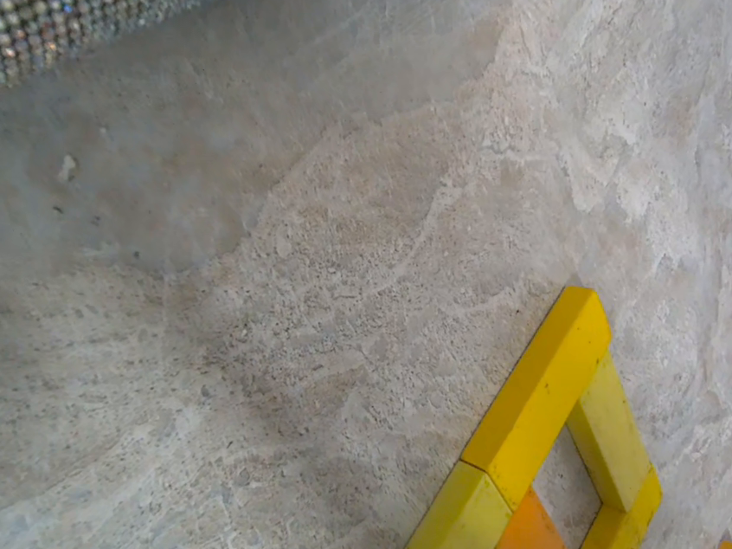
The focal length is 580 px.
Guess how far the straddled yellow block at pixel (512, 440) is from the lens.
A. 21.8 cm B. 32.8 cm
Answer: A
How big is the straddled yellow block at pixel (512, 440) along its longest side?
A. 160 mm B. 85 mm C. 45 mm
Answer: B
